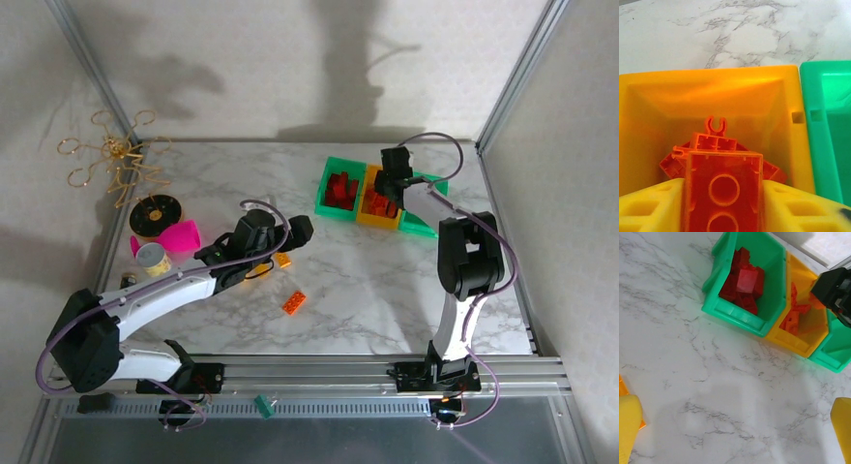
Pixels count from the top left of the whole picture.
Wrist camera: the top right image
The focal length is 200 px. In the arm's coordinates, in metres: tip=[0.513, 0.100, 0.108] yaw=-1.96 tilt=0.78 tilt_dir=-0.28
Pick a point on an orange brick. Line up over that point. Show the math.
Orange brick: pixel (723, 187)
Where the gripper would land: (723, 189)
Offset right in the picture ≈ 0.001 m
Offset up in the picture ≈ 0.001 m
Picture right, in the arm's axes = (cos(yaw), sin(yaw)) = (cos(-1.96), sin(-1.96)) = (-0.379, -0.925)
Picture up, in the arm's axes = (-sin(yaw), cos(yaw)) = (0.925, -0.379)
Move = offset right × picture right + offset up × picture up = 0.001 × (-0.379, -0.925) + 0.001 × (0.925, -0.379) = (0.001, -0.001) m
New position = tip + move = (0.513, 0.100) + (0.001, -0.001) = (0.514, 0.099) m
Distance to move = √(0.001² + (-0.001)²) = 0.001 m
Already lined up (within 0.02 m)? 0.001 < 0.02, so yes
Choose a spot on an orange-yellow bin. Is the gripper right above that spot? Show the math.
Orange-yellow bin: pixel (637, 107)
Where the gripper would land: (723, 189)
Offset right in the picture ≈ -0.062 m
Offset up in the picture ≈ 0.053 m
Picture right, in the arm's axes = (cos(yaw), sin(yaw)) = (cos(-1.96), sin(-1.96)) = (-0.379, -0.925)
Picture up, in the arm's axes = (-sin(yaw), cos(yaw)) = (0.925, -0.379)
Move = offset right × picture right + offset up × picture up = -0.062 × (-0.379, -0.925) + 0.053 × (0.925, -0.379) = (0.073, 0.037) m
New position = tip + move = (0.513, 0.100) + (0.073, 0.037) = (0.586, 0.137) m
Distance to move = √(0.073² + 0.037²) = 0.082 m
Lined up (within 0.02 m)? 0.082 ≥ 0.02, so no
